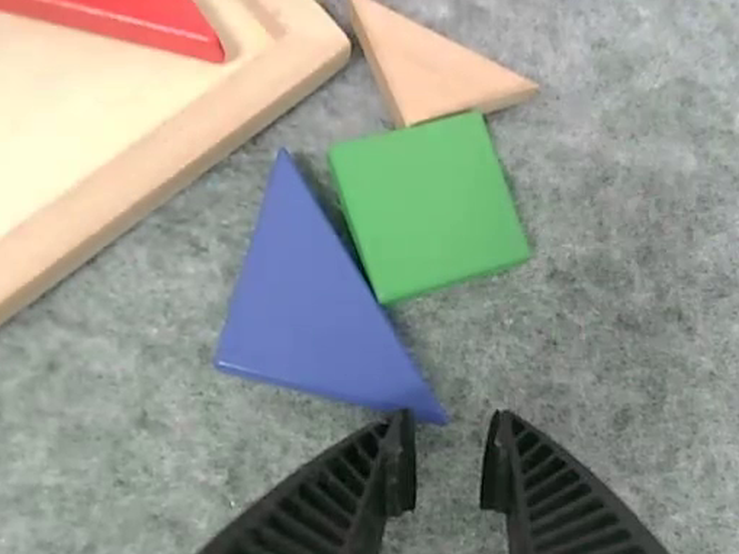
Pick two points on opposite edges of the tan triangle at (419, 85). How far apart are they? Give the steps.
True size ≈ 2.4 cm
Endpoints: (398, 127), (445, 36)
Apparent size = √((445 − 398)² + (127 − 36)²) = 102 px
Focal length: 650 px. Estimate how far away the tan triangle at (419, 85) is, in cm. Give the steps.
Distance from the camera = focal length × true size / apparent size = 650 × 2.4 / 102 = 15.3 cm
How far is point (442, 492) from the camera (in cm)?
14.4
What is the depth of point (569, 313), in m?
0.157
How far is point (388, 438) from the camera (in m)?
0.118
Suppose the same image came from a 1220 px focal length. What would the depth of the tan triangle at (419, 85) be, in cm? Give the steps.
Distance from the camera = focal length × true size / apparent size = 1220 × 2.4 / 102 = 28.7 cm
